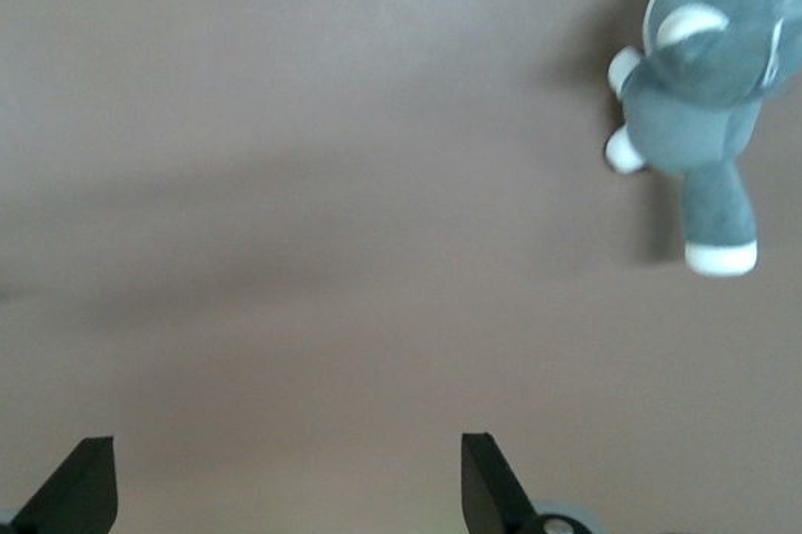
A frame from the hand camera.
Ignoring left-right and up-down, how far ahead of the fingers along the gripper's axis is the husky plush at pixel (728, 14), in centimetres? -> ~25.1 centimetres
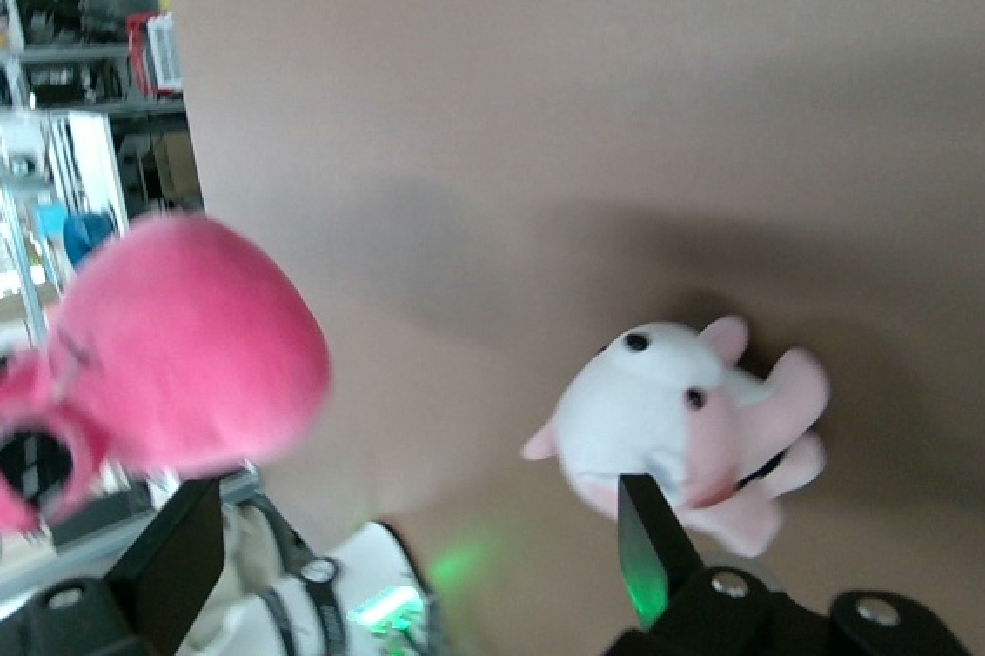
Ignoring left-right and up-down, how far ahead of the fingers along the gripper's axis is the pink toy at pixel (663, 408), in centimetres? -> ~17.7 centimetres
